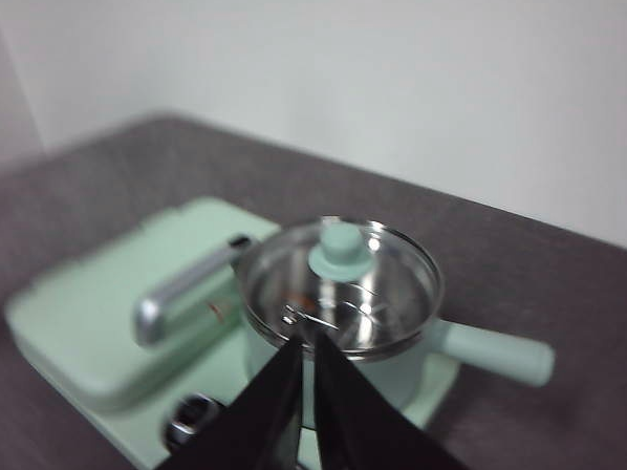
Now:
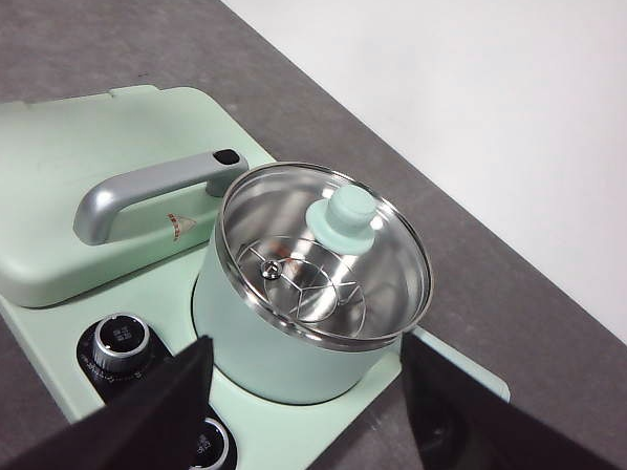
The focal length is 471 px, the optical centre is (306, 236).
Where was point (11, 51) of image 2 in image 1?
[62, 227]
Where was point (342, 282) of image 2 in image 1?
[371, 307]
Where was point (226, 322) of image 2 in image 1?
hidden
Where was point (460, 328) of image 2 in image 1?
[517, 315]
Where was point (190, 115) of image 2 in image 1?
[206, 220]
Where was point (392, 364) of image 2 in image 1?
[444, 363]
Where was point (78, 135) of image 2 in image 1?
[122, 268]
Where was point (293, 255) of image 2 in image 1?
[320, 301]
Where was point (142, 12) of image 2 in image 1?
[154, 156]
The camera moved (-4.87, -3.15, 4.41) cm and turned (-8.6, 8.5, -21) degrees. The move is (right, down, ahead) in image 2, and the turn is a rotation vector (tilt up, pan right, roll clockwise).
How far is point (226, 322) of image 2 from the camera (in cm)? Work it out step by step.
Match in image 1: hidden, so can't triangulate
Depth ≈ 30.1 cm
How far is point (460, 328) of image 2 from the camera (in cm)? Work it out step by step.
Match in image 1: (517, 315)
Lens distortion: small
Corrected for the turn = (517, 315) rotated by (8.6, -8.5, 21) degrees = (409, 296)
Shift in x = 409 − 460 = -51 px
Pixels from centre = 409 − 306 = 103 px
Depth = (focal length × move right − pixels from centre × move ahead) ÷ shift = (471 × (-4.87) − 103 × 4.41) ÷ (-51) = (-2293.77 − 454.23) ÷ (-51) = -2748 ÷ (-51) = 53.9 cm
